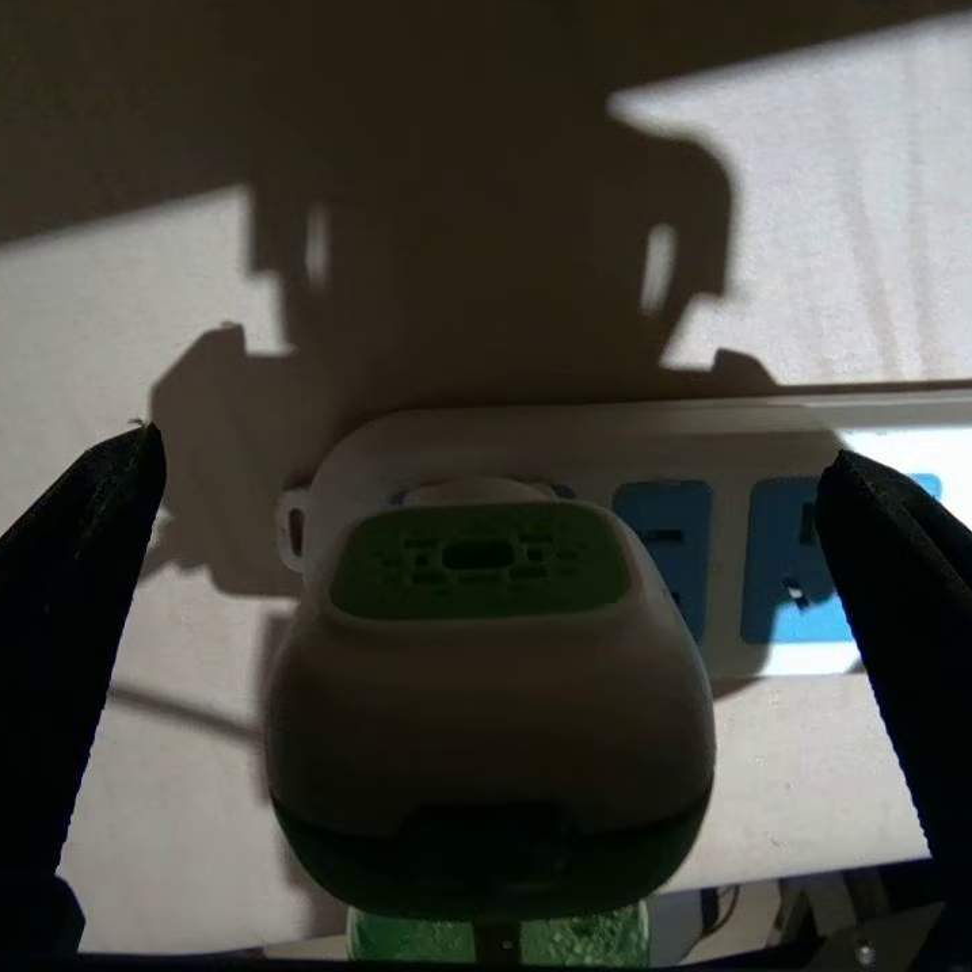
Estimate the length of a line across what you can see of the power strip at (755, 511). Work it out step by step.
Physical size: about 5.5 cm
Edges: (753, 399), (760, 675)
Apparent size = sqrt((760 - 753)^2 + (675 - 399)^2) = 276 px
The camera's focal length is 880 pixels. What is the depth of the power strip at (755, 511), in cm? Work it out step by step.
Distance from the camera = focal length * physical size / apparent size = 880 * 5.5 / 276 = 17.5 cm
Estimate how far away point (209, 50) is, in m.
0.163
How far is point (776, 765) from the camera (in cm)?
21.7
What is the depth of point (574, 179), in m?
0.169
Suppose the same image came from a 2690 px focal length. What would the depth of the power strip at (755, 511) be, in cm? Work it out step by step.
Distance from the camera = focal length * physical size / apparent size = 2690 * 5.5 / 276 = 53.6 cm
